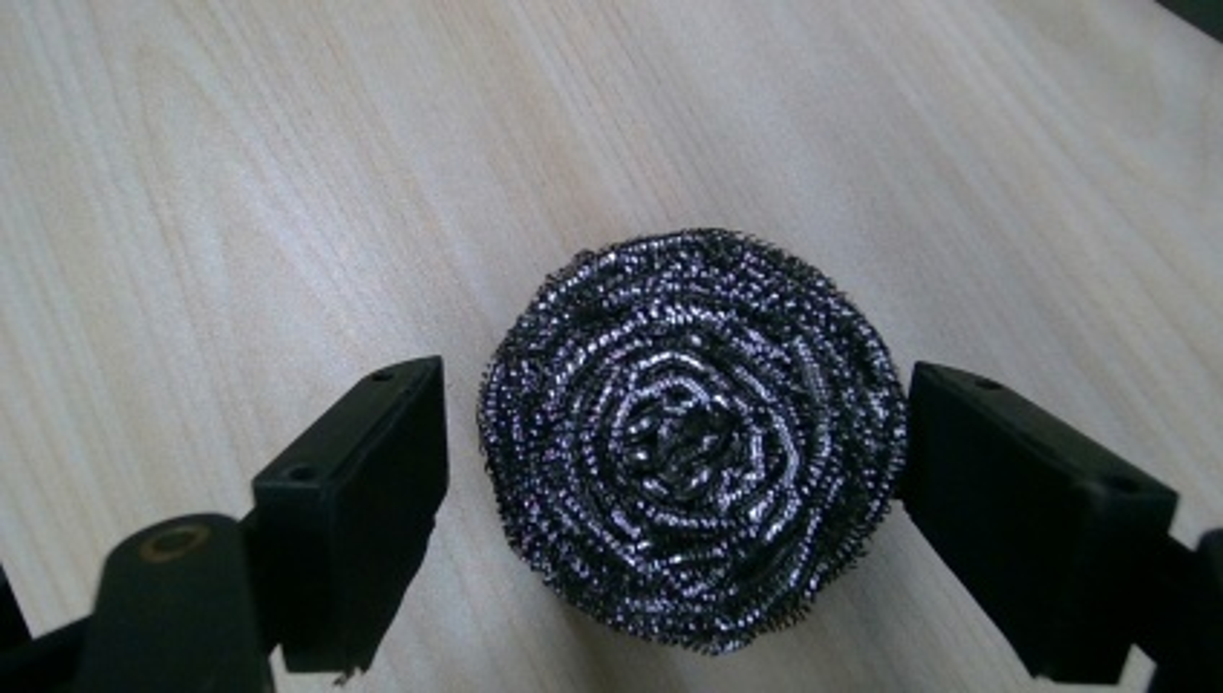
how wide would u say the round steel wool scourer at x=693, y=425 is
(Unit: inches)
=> 2.3 in
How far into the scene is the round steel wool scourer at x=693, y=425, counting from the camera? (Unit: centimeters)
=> 8.4 cm
